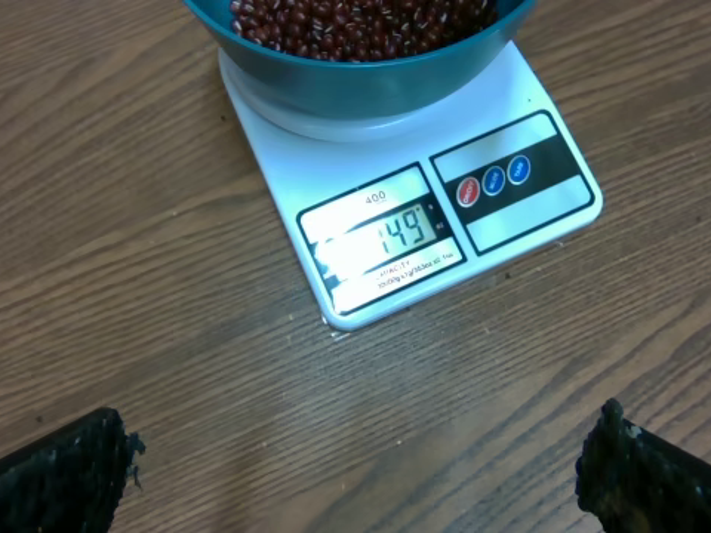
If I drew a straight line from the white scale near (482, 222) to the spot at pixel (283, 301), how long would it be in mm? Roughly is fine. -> 107 mm
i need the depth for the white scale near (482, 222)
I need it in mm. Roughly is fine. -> 235 mm
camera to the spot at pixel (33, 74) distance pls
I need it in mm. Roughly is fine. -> 294 mm
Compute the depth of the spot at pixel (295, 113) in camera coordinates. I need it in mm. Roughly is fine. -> 227 mm
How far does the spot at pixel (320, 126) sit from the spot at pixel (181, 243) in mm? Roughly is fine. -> 98 mm
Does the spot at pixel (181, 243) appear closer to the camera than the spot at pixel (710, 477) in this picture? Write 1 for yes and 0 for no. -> 0
